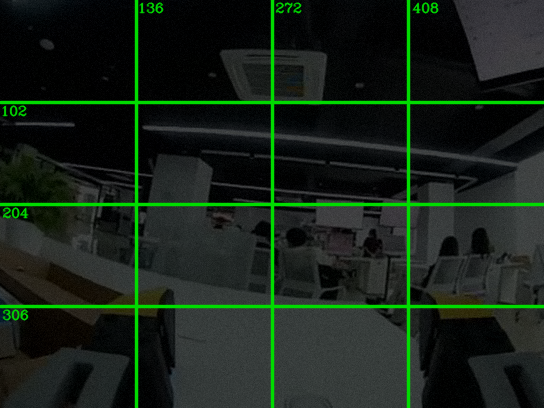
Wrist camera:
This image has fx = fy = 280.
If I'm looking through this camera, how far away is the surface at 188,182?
5.42 metres.
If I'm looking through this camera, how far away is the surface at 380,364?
0.44 metres.
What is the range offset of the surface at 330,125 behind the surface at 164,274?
2.52 metres.
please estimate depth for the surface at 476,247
2.58 metres.
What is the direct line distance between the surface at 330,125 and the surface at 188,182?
3.04 metres.
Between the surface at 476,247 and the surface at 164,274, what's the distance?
3.08 metres.
